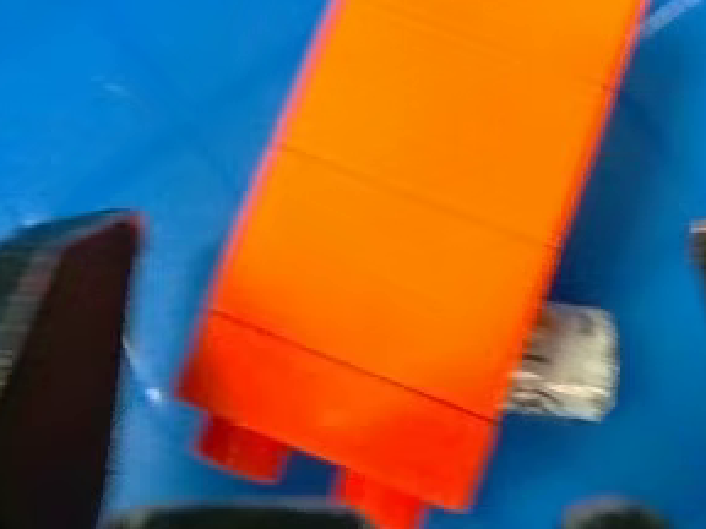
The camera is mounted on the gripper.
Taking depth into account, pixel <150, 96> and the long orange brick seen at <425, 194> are 46 mm apart.
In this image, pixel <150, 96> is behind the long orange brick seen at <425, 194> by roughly 27 mm.
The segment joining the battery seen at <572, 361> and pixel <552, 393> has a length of 5 mm.
